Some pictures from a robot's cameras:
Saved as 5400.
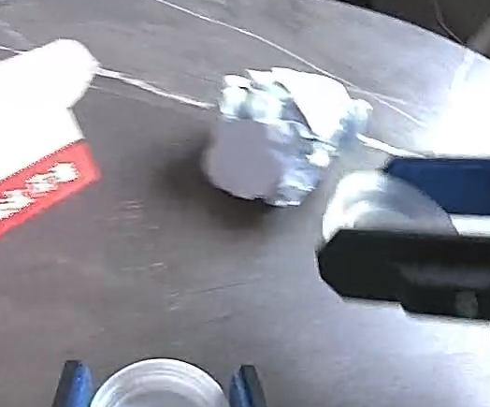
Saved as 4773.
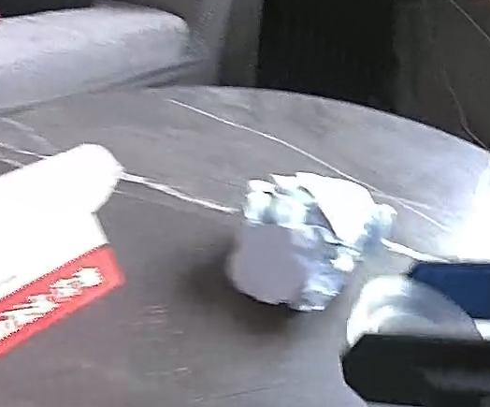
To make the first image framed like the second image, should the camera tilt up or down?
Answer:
up
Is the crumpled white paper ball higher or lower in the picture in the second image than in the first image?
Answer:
lower
